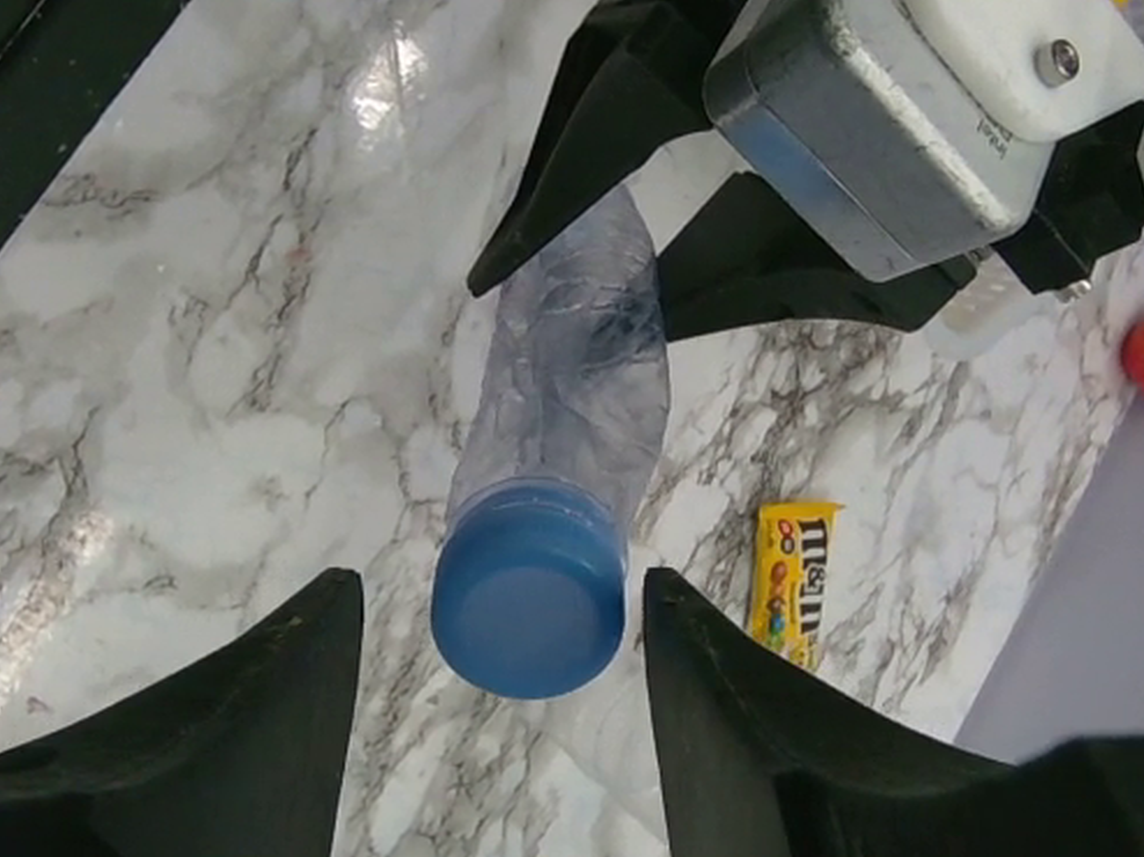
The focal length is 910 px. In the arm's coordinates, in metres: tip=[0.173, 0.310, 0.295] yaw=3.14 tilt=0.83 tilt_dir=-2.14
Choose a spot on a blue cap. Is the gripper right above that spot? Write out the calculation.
Blue cap: pixel (526, 587)
Where the gripper would land: (499, 590)
Error right in the image ≈ 0.002 m
Error up in the image ≈ 0.002 m
Image right, in the arm's axes = (cos(yaw), sin(yaw)) = (cos(3.14), sin(3.14)) = (-1.000, 0.002)
Image up, in the arm's axes = (-sin(yaw), cos(yaw)) = (-0.002, -1.000)
Move = error right × image right + error up × image up = 0.002 × (-1.000, 0.002) + 0.002 × (-0.002, -1.000) = (-0.002, -0.002) m
Target = tip + move = (0.173, 0.310) + (-0.002, -0.002) = (0.171, 0.308) m
Distance to move = √((-0.002)² + (-0.002)²) = 0.003 m
Lined up (within 0.02 m)? 0.003 < 0.02, so yes
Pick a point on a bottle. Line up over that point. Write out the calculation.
Bottle: pixel (563, 443)
Where the gripper would land: (499, 590)
Error right in the image ≈ 0.030 m
Error up in the image ≈ 0.018 m
Image right, in the arm's axes = (cos(yaw), sin(yaw)) = (cos(3.14), sin(3.14)) = (-1.000, 0.002)
Image up, in the arm's axes = (-sin(yaw), cos(yaw)) = (-0.002, -1.000)
Move = error right × image right + error up × image up = 0.030 × (-1.000, 0.002) + 0.018 × (-0.002, -1.000) = (-0.030, -0.018) m
Target = tip + move = (0.173, 0.310) + (-0.030, -0.018) = (0.143, 0.292) m
Distance to move = √((-0.030)² + (-0.018)²) = 0.035 m
Already lined up (within 0.02 m)? 0.035 ≥ 0.02, so no
